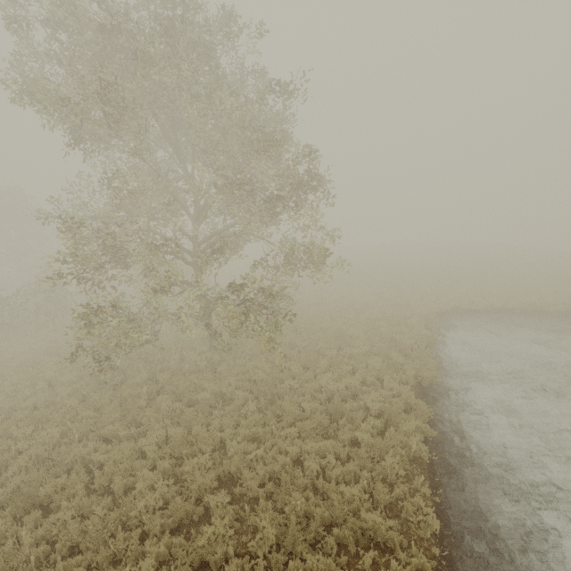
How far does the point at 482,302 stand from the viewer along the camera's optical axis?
18.0m

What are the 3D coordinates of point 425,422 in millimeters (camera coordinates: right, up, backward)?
(4283, -4201, -8758)

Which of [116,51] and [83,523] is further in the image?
[116,51]

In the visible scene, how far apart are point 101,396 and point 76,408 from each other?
83 cm

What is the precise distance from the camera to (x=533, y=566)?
17.3 ft

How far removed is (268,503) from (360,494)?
2.13m

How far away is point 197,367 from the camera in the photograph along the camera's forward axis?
495 inches

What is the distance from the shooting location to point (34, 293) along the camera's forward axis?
61.8 ft

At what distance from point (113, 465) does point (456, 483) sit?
875 centimetres

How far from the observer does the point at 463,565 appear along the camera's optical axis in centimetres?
526

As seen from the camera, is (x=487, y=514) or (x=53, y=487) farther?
(x=53, y=487)

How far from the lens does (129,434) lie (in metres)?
8.95

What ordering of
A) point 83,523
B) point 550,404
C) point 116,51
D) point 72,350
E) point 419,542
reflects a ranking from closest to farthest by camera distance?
point 419,542 < point 83,523 < point 116,51 < point 550,404 < point 72,350

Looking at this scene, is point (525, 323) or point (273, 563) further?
point (525, 323)

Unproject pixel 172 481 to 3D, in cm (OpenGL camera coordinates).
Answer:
(-277, -480, -700)

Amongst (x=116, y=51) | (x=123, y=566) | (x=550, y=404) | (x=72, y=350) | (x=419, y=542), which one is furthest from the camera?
(x=72, y=350)

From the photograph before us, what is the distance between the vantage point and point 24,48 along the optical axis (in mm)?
8969

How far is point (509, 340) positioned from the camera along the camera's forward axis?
13.8 metres

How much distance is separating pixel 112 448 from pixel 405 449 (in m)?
7.98

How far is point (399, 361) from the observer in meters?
12.3

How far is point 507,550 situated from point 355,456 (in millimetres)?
3203
